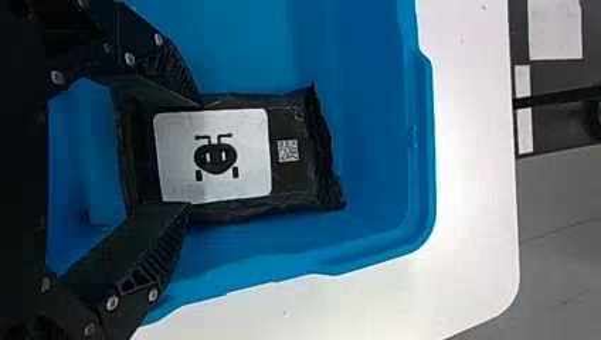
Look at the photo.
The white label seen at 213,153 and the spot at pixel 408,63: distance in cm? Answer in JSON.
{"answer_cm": 13.4}
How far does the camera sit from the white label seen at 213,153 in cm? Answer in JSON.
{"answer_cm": 19.4}
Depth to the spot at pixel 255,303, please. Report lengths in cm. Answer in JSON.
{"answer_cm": 22.6}
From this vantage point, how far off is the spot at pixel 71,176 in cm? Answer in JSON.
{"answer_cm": 17.7}
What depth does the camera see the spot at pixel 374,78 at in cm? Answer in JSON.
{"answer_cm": 20.7}
